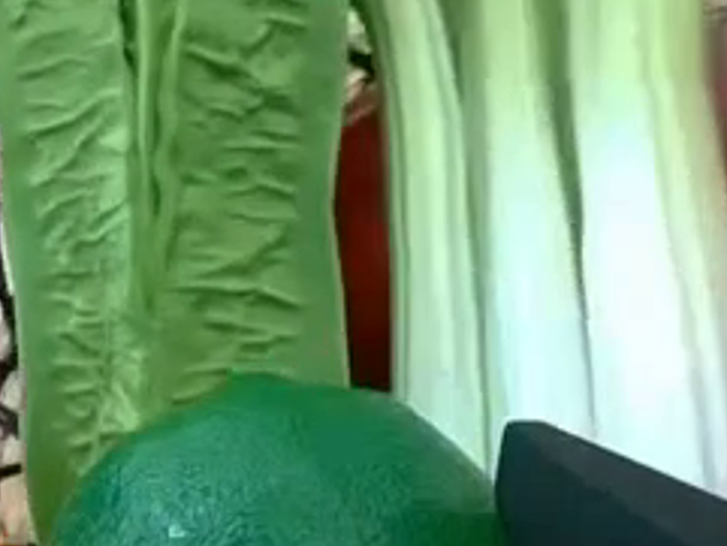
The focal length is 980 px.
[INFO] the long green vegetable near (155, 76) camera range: 6.4 inches
